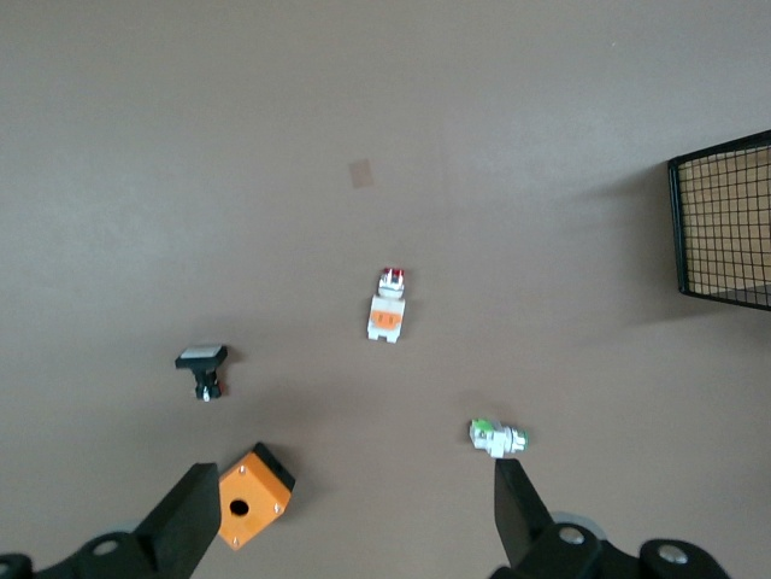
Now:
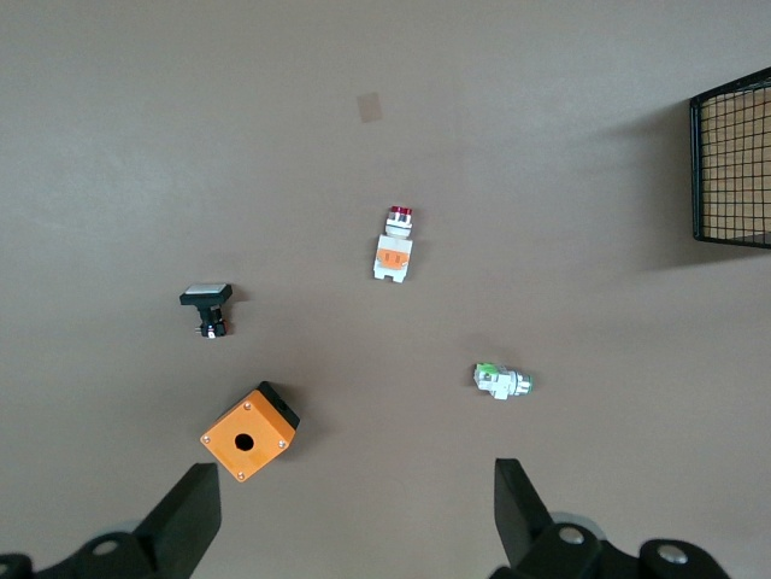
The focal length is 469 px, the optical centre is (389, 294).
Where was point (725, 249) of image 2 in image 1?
[710, 304]
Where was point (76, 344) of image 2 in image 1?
[70, 408]
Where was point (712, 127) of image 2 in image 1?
[690, 188]
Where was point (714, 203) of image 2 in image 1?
[697, 259]
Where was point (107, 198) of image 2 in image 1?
[104, 263]
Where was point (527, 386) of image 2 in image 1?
[522, 443]
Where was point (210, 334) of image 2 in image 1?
[205, 396]
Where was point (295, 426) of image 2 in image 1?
[291, 488]
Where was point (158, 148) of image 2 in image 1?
[155, 215]
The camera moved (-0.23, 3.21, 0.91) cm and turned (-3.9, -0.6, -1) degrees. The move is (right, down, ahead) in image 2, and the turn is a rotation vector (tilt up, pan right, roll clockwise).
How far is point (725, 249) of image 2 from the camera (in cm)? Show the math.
In image 1: (710, 304)
Lens distortion: small
Corrected for the turn = (710, 304) rotated by (3.9, 0.6, 1) degrees = (717, 278)
Shift in y = 278 - 249 = 29 px
Pixels from centre = 278 - 294 = -16 px
Depth = (focal length * move down - pixels from centre * move ahead) / shift = (469 * 3.21 - (-16) * 0.91) / 29 = (1505.49 - (-14.56)) / 29 = 1520.05 / 29 = 52.4 cm
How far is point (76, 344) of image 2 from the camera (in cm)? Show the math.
In image 1: (70, 408)
Lens distortion: small
Corrected for the turn = (70, 408) rotated by (3.9, 0.6, 1) degrees = (80, 369)
Shift in y = 369 - 344 = 25 px
Pixels from centre = 369 - 294 = 75 px
Depth = (focal length * move down - pixels from centre * move ahead) / shift = (469 * 3.21 - 75 * 0.91) / 25 = (1505.49 - 68.25) / 25 = 1437.24 / 25 = 57.5 cm
